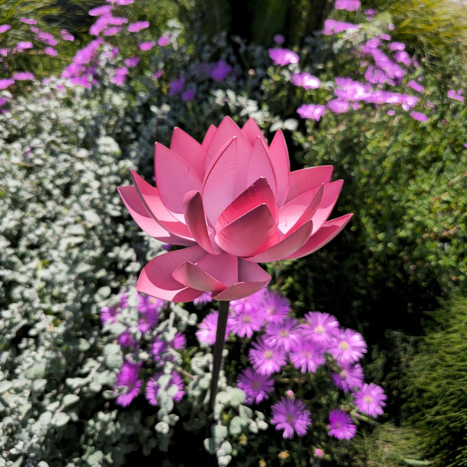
Query: Quick check: width of the dark metal stem near x=218, y=351?
Result: Around 1.0cm across.
Query: distance the magenta daisy-like flower near x=128, y=382 and the pink lotus flower sculpture near x=229, y=212
Result: Straight line: 33.9cm.
Query: how far away is the curved pink petal near x=280, y=165 from the dark metal stem near x=218, y=351
Result: 20.7cm
Query: Of the dark metal stem near x=218, y=351 and the magenta daisy-like flower near x=128, y=382, which lies nearer to the camera?
Result: The dark metal stem sits closer.
